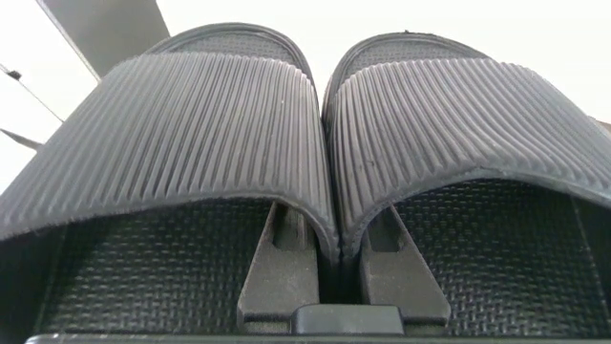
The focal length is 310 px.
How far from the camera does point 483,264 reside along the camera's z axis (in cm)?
10.2

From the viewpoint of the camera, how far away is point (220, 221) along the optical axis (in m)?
0.101

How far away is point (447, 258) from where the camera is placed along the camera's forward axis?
0.104m

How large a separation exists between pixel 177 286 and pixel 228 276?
0.050ft

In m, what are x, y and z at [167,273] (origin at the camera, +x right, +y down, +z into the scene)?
(-0.041, 0.032, 0.094)

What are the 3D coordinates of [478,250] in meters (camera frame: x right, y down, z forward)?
(0.060, 0.028, 0.104)

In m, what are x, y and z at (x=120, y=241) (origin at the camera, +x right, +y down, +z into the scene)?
(-0.057, 0.023, 0.098)

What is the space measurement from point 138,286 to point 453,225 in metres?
0.104

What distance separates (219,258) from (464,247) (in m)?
0.082

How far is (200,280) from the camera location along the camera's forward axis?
0.095 meters

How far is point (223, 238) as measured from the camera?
0.101m

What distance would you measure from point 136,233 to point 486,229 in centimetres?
11.6

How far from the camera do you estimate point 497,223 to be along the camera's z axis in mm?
106

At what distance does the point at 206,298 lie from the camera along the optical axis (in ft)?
0.303

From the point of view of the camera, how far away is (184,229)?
3.94 inches

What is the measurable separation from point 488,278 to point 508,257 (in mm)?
10

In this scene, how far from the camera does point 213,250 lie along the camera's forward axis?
0.099m
